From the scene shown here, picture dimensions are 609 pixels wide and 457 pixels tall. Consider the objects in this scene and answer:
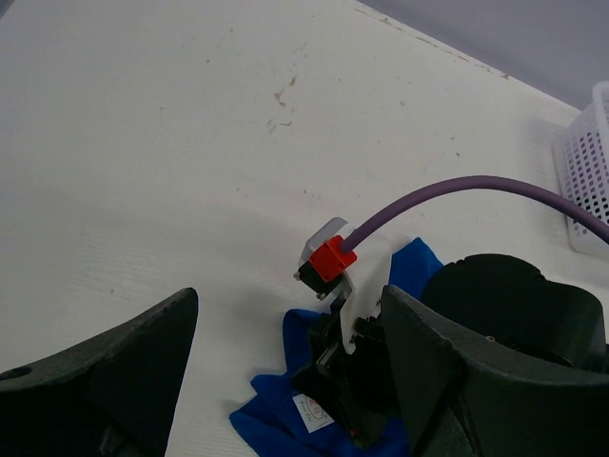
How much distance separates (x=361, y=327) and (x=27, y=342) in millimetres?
278

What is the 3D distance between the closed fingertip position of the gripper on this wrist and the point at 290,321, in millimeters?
234

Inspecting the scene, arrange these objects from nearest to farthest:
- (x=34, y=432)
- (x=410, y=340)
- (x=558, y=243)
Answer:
(x=34, y=432)
(x=410, y=340)
(x=558, y=243)

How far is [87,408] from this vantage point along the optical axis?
7.2 cm

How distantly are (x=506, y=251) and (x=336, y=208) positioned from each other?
0.25 metres

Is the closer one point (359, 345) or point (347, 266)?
point (347, 266)

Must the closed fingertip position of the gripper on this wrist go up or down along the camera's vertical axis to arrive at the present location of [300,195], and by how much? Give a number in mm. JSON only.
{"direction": "up", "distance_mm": 66}

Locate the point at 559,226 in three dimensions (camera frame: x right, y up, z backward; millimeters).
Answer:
(373, 8, -551)

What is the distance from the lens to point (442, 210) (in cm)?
48.9

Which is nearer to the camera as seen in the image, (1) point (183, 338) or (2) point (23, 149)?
(1) point (183, 338)

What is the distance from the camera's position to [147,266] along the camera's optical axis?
0.35m

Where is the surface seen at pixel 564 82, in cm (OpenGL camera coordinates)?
(45.3, 26.6, -65.3)

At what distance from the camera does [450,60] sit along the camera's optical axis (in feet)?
1.94

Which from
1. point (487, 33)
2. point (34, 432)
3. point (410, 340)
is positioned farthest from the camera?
point (487, 33)

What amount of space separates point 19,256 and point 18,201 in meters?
0.05

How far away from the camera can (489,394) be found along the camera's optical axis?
6.4 centimetres

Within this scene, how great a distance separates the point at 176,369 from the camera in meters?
0.12

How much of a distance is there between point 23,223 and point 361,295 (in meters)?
0.31

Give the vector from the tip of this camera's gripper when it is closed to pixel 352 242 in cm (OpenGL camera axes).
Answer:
(3.1, 1.9, -5.5)

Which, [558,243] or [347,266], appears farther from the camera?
[558,243]

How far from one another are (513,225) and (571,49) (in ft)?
1.07

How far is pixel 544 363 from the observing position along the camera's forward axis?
7.7 cm

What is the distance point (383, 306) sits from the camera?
0.14m

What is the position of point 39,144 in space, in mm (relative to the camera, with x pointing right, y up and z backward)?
(-263, 85, -356)

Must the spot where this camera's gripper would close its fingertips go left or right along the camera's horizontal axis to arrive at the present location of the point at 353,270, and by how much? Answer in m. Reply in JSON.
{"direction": "right", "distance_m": 0.033}

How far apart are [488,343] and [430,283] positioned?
0.09 meters

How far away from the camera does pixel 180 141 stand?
1.321 ft
